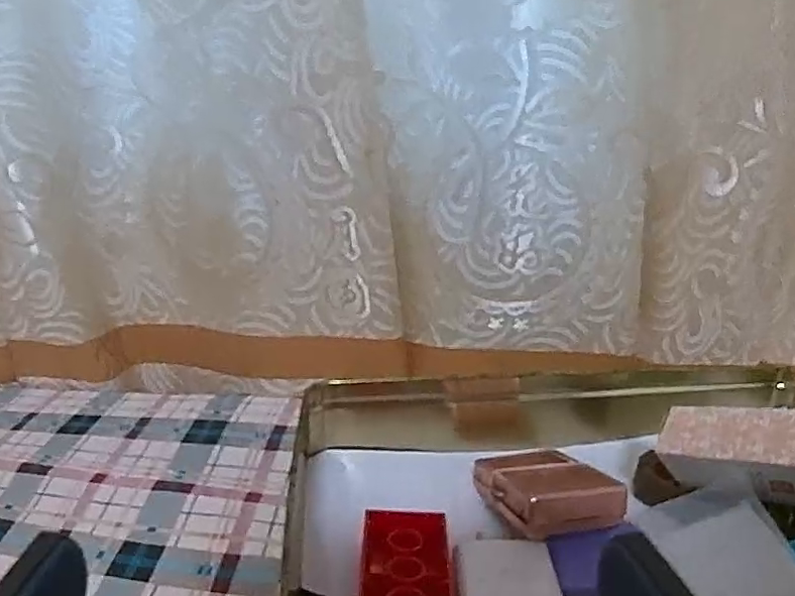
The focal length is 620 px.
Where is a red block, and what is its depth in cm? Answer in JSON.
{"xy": [404, 569], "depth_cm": 20.6}
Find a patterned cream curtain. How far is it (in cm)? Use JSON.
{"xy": [255, 75], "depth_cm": 30.7}
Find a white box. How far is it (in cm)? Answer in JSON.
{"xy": [509, 585], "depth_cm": 19.6}
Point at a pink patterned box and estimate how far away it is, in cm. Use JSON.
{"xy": [745, 444], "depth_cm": 20.4}
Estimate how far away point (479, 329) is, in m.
0.368
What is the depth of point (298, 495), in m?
0.227
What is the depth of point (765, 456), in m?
0.195
